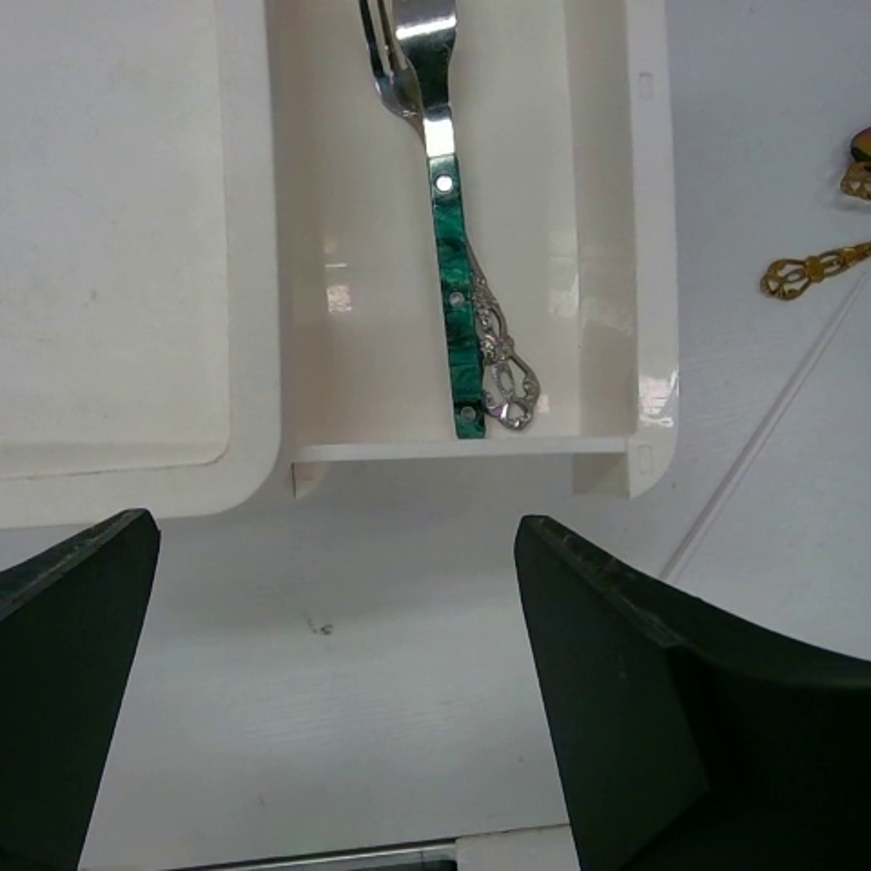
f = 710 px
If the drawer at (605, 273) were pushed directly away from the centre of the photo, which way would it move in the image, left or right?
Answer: Right.
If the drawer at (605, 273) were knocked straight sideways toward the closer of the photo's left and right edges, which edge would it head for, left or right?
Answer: Right.
